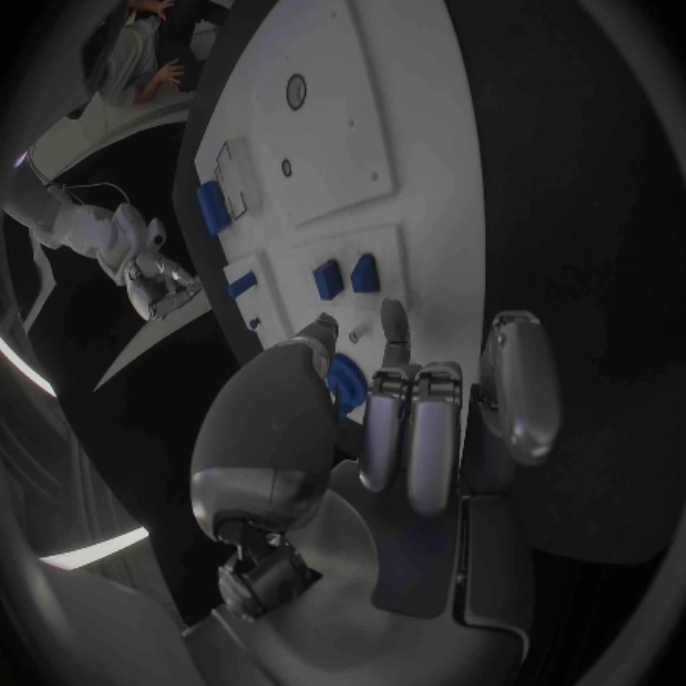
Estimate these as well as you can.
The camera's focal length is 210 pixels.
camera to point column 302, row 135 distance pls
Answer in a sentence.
That's 12.1 cm.
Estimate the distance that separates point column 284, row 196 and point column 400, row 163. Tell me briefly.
About 10.6 cm.
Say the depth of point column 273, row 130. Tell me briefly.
Roughly 13.3 cm from the viewpoint.
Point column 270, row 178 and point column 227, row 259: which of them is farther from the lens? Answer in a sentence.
That's point column 227, row 259.
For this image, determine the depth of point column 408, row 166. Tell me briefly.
10.0 cm, roughly.
